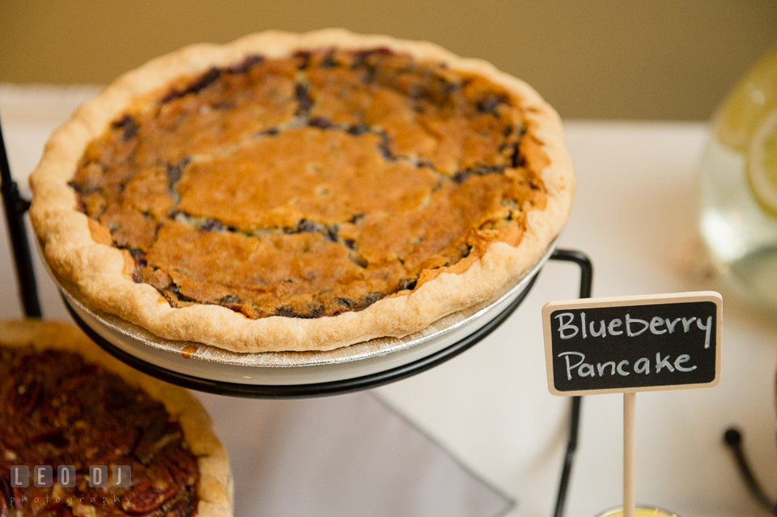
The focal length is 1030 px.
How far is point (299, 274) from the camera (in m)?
0.468
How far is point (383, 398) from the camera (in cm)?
62.8
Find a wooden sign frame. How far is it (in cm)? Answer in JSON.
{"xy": [657, 330], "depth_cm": 39.9}
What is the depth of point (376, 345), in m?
0.423
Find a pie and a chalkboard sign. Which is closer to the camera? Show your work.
Pie: pixel (301, 191), depth ≈ 51.7 cm
Chalkboard sign: pixel (633, 343), depth ≈ 40.2 cm
Depths: 40.2 < 51.7
Closer: chalkboard sign
